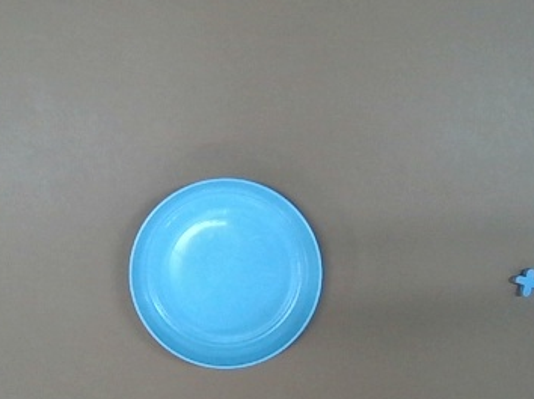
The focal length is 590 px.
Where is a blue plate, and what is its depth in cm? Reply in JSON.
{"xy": [225, 276], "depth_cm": 62.7}
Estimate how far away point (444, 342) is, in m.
0.63
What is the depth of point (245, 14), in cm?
60.4
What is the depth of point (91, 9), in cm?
60.7
